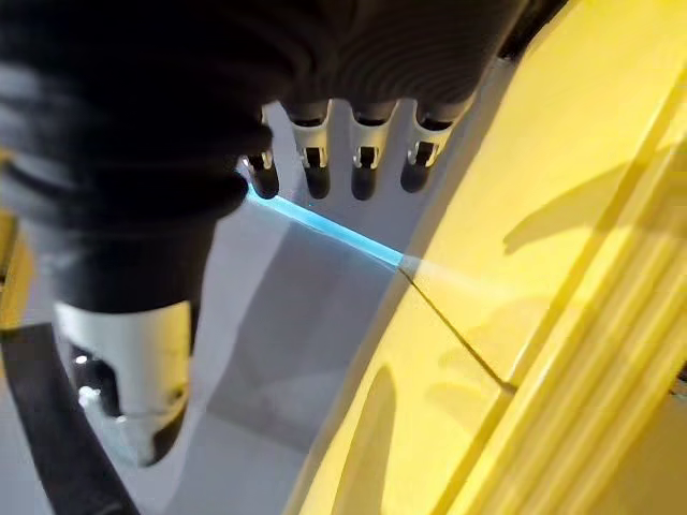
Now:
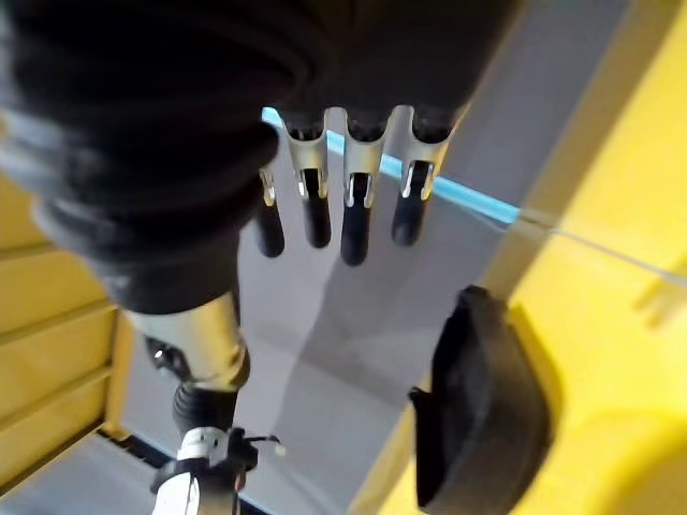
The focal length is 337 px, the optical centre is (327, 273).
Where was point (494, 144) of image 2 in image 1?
[384, 204]
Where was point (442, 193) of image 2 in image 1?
[343, 244]
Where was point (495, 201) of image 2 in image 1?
[387, 252]
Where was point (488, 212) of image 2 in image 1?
[382, 262]
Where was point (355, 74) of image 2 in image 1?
on the gripper
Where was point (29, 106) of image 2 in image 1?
on the gripper
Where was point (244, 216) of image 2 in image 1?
on the gripper
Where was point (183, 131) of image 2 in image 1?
on the gripper
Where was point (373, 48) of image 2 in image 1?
on the gripper
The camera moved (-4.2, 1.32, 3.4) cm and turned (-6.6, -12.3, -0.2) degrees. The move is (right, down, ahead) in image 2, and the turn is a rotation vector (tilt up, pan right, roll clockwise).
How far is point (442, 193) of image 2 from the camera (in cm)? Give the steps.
Match in image 1: (343, 244)
Lens distortion: small
Without the rotation = (343, 244) rotated by (6.6, 12.3, 0.2) degrees = (419, 203)
Shift in x = 419 - 442 = -23 px
Pixels from centre = 419 - 327 = 92 px
Depth = (focal length × move right - pixels from centre × move ahead) / shift = (337 × (-4.2) - 92 × 3.4) / (-23) = (-1415.4 - 312.8) / (-23) = -1728.2 / (-23) = 75.1 cm
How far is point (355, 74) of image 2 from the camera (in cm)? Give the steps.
Match in image 1: it moves with the camera, so can't triangulate
Estimated depth ≈ 8.2 cm
